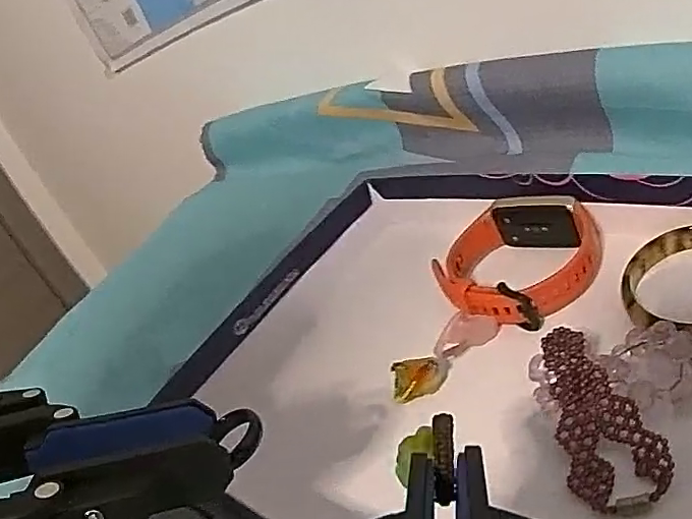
Input: Which horizontal direction must the orange watch itself travel to be centred in the picture?
Output: left
Input: Does the orange watch span less than 10 centimeters in width? (Y/N)
Output: Y
